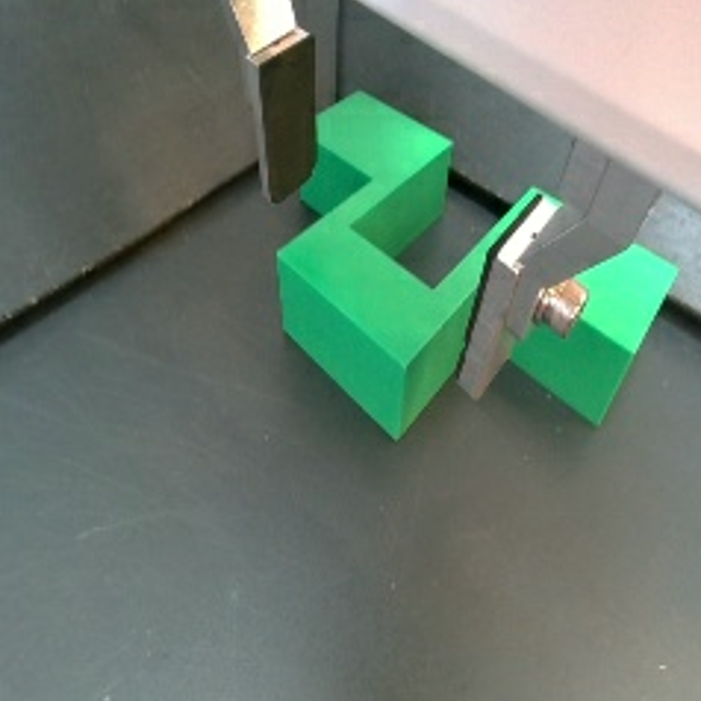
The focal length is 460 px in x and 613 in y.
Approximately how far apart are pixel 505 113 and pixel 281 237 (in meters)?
0.12

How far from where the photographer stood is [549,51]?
2.54 inches

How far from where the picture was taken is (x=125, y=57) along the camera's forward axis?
0.689ft

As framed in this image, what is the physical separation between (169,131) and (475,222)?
155mm

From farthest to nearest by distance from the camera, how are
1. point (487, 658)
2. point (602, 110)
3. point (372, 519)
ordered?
point (372, 519), point (487, 658), point (602, 110)

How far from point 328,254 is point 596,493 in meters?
0.11

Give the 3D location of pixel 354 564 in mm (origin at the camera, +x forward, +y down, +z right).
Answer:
(140, 49, 1)

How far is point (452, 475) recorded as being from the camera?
0.515 ft

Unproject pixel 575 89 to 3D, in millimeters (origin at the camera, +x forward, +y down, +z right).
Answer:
(64, -27, 31)

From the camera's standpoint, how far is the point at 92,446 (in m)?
0.16

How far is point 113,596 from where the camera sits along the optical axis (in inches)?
5.23

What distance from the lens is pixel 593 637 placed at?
0.427 ft

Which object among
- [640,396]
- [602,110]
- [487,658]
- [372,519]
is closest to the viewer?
[602,110]

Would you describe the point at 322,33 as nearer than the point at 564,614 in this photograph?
No

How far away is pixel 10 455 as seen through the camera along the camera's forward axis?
0.515ft

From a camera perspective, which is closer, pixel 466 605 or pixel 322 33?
pixel 466 605

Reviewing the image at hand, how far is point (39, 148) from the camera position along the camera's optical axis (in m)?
0.19

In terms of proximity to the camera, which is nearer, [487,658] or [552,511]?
[487,658]

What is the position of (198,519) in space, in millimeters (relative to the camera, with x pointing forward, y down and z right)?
(146, 41, -48)

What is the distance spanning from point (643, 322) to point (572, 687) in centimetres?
9.0

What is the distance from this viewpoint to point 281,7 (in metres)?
0.14

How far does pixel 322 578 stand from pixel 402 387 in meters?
0.05

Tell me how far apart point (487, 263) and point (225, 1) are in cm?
9.4
